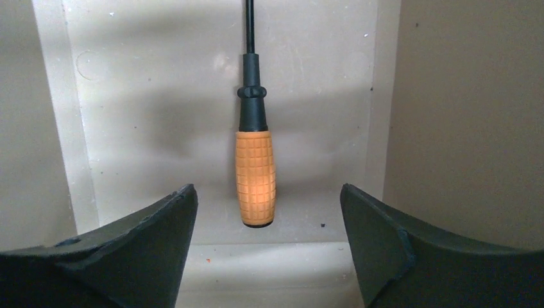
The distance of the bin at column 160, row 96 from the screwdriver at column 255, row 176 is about 7.2 centimeters.
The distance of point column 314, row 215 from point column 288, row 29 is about 11.5 centimeters.
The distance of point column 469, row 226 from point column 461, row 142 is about 3.2 centimeters.
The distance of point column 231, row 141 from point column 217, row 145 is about 0.9 centimeters.
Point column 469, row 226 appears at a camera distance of 10.5 centimeters.
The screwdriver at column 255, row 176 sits 15.8 centimeters from the camera.
